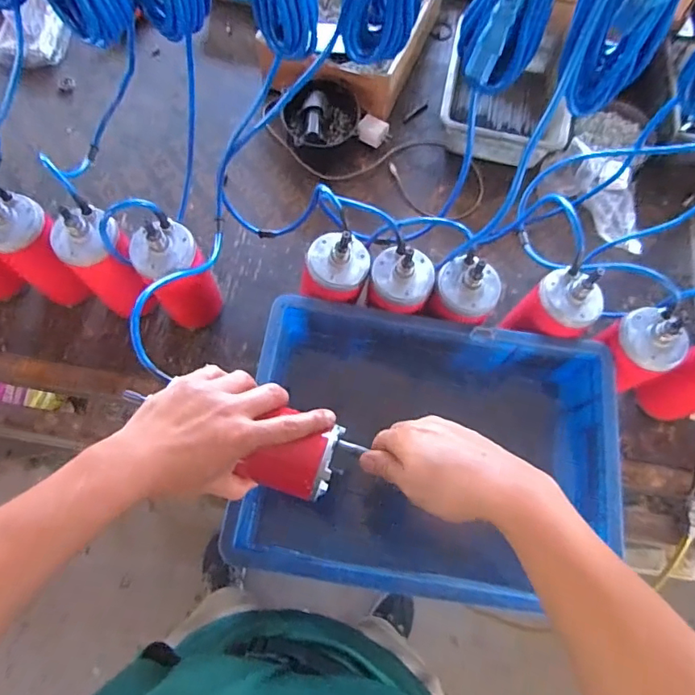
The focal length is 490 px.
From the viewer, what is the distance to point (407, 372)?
64.4 cm

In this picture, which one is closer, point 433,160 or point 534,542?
point 534,542

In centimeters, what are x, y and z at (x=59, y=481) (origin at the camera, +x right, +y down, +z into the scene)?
(-20.8, 9.7, 35.6)

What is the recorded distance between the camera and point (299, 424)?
0.445 m

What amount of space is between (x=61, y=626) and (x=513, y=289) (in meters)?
1.335

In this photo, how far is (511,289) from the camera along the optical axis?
751 millimetres

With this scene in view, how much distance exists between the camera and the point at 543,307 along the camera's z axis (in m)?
0.565

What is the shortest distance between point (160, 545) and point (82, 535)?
1053 mm

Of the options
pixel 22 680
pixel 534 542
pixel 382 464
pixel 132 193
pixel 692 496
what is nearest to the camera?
pixel 534 542

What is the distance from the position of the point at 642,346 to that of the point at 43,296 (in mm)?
787

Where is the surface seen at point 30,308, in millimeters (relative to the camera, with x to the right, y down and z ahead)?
(-455, -56, 709)

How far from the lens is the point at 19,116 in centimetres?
81.7

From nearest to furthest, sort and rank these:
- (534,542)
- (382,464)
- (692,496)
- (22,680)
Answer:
(534,542), (382,464), (692,496), (22,680)

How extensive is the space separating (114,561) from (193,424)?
1.112 metres

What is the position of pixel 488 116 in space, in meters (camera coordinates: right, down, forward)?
(0.244, -0.399, 0.853)

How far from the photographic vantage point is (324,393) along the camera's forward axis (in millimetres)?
630

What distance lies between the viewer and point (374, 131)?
809mm

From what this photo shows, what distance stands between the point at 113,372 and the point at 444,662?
108.0 cm

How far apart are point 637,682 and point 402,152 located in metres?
0.751

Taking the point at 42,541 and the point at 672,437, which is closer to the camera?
the point at 42,541

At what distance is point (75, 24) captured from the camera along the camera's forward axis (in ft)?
1.437

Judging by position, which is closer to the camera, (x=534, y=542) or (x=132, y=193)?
(x=534, y=542)

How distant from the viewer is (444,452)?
1.259ft
